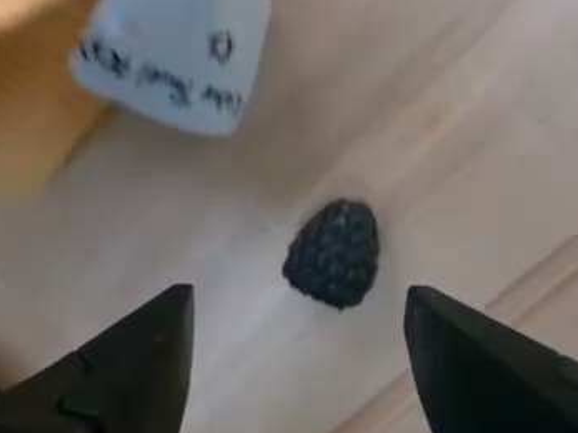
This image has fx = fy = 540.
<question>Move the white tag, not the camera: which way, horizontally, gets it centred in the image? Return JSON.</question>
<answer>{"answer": "right"}</answer>
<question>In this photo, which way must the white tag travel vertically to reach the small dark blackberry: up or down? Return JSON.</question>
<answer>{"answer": "down"}</answer>
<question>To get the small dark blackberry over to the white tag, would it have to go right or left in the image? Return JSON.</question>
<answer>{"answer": "left"}</answer>
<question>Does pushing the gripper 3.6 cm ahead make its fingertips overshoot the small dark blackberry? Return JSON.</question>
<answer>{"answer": true}</answer>
